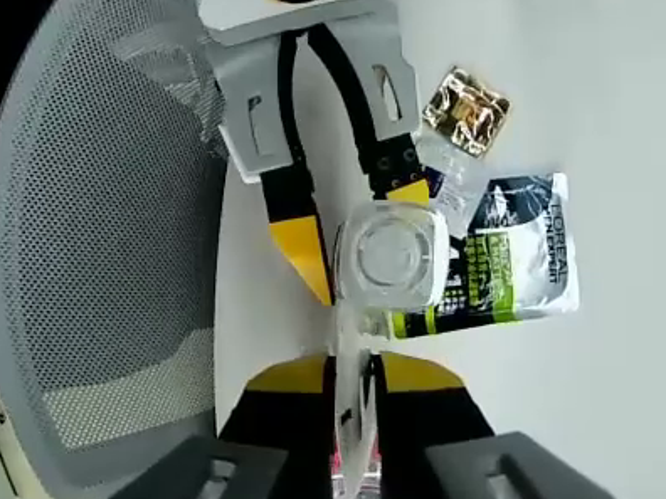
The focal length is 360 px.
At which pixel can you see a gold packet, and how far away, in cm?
(470, 115), 26.0 cm

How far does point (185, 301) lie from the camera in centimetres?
28.7

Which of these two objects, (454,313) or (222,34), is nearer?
(222,34)

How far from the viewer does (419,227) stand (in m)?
0.094

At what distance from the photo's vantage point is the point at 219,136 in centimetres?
29.4

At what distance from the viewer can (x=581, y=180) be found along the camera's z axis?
247mm

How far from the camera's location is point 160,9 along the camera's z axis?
209mm

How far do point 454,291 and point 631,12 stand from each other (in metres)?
0.413

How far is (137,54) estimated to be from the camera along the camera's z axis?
21.2 cm

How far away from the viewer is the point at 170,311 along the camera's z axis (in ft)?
0.910

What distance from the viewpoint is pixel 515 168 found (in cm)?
25.5

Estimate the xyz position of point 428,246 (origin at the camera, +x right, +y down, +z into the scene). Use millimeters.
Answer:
(25, -1, 93)

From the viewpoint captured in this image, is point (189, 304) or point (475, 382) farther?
point (189, 304)

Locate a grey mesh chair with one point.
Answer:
(95, 249)

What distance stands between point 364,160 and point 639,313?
299mm

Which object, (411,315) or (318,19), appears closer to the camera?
(318,19)

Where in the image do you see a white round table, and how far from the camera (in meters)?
[631,130], 0.241 meters

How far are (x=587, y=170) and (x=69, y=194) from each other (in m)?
0.415

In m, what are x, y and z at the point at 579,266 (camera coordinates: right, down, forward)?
(0.203, 0.022, 0.245)

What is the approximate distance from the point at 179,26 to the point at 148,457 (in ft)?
1.149
